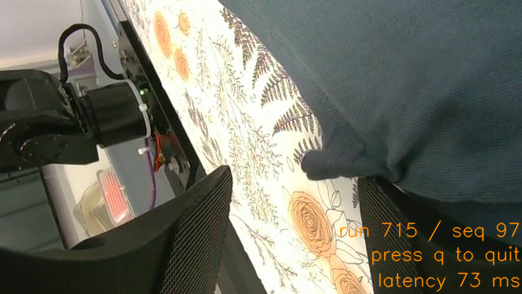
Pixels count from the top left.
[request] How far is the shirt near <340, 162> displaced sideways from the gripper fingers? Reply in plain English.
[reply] It comes to 0.017m right.
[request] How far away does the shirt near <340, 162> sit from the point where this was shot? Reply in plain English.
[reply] It's roughly 0.134m from the lens.
